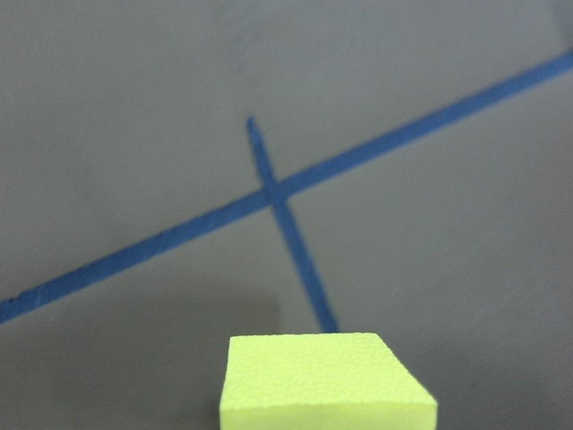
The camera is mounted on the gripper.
The 3D distance between the spot at (63, 377) and the spot at (188, 358) comes to 61 millimeters.
The image puts the spot at (127, 71) at a depth of 213 millimeters.
The camera is separated from the spot at (188, 358) by 211 millimeters.
The segment joining the spot at (127, 71) and the spot at (462, 73) has a length of 183 millimeters.
The depth of the spot at (143, 80) is 214 millimeters.
Seen from the camera, of the spot at (462, 73) and the spot at (63, 377) the further one is the spot at (462, 73).
The spot at (544, 237) is at a depth of 239 millimeters.
Along the camera's viewing axis, the spot at (374, 39) is 231 millimeters out.
